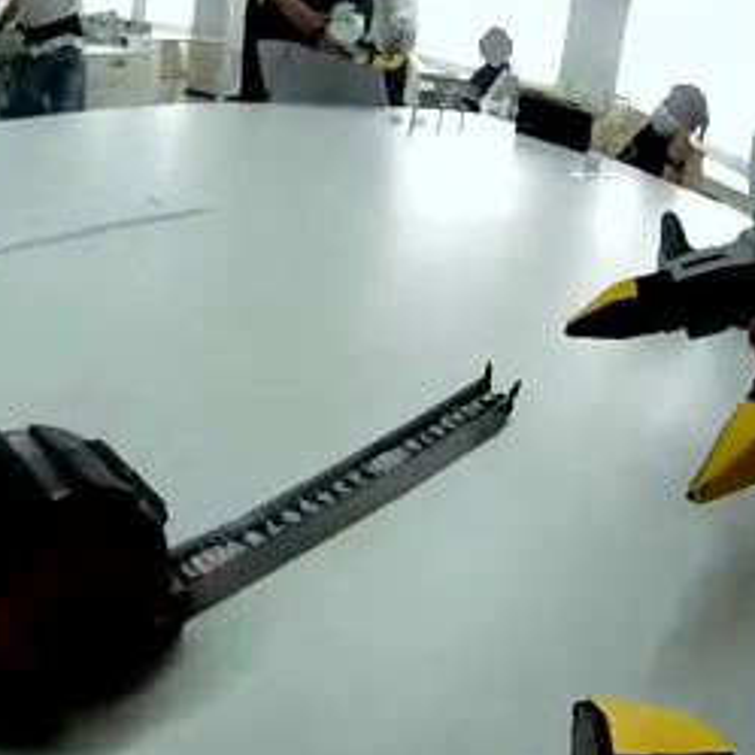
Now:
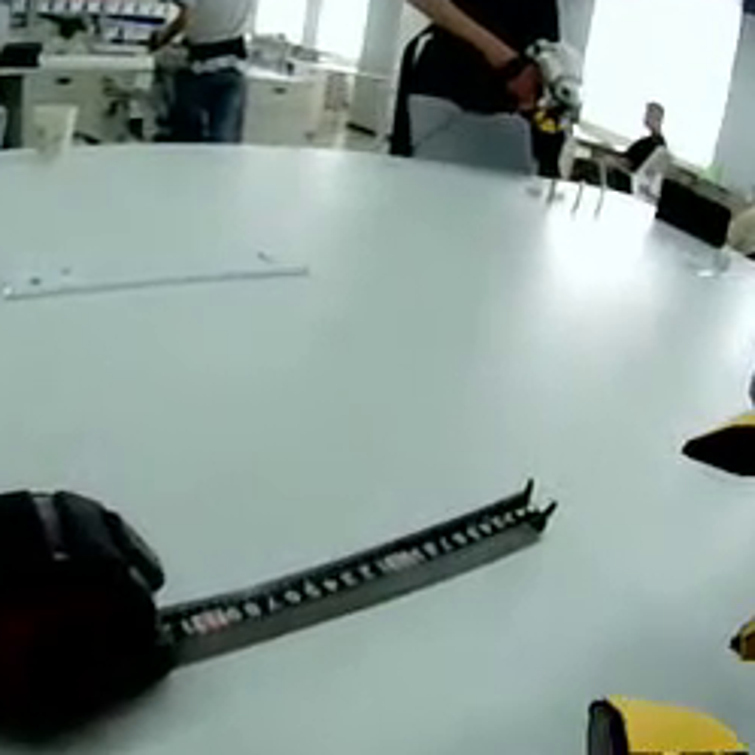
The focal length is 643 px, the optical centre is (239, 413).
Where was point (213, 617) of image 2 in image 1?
[214, 554]
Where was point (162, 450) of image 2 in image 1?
[98, 397]
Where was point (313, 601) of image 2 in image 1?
[314, 517]
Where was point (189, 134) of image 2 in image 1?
[38, 113]
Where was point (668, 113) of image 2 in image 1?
[511, 36]
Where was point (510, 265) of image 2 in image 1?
[392, 184]
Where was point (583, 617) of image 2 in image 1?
[573, 488]
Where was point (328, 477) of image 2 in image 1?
[281, 395]
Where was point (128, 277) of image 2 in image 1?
[15, 241]
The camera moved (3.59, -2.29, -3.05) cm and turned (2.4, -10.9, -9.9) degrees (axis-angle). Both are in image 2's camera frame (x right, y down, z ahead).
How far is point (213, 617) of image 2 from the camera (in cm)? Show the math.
Match in image 1: (214, 554)
Lens distortion: small
With the camera's turn undone = (214, 554) rotated by (-2.4, 10.9, 9.9) degrees = (310, 588)
Shift in x = 310 - 213 = 97 px
Pixels from centre = 310 - 239 = 71 px
Depth = (focal length * move right - pixels from centre * move ahead) / shift = (643 * 3.59 - 71 * (-3.05)) / 97 = (2308.37 - (-216.55)) / 97 = 2524.92 / 97 = 26.0 cm
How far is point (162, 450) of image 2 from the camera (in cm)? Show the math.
Match in image 1: (98, 397)
Lens distortion: small
With the camera's turn undone = (98, 397) rotated by (-2.4, 10.9, 9.9) degrees = (224, 411)
Shift in x = 224 - 162 = 62 px
Pixels from centre = 224 - 239 = -15 px
Depth = (focal length * move right - pixels from centre * move ahead) / shift = (643 * 3.59 - (-15) * (-3.05)) / 62 = (2308.37 - 45.75) / 62 = 2262.62 / 62 = 36.5 cm
